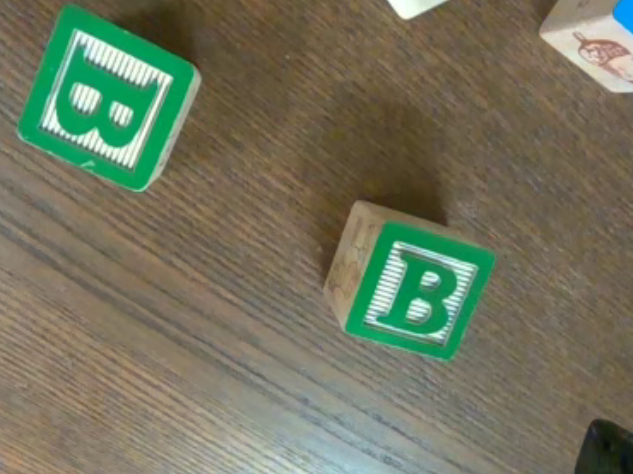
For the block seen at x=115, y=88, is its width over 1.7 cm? yes
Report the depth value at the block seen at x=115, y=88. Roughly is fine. roughly 12 cm
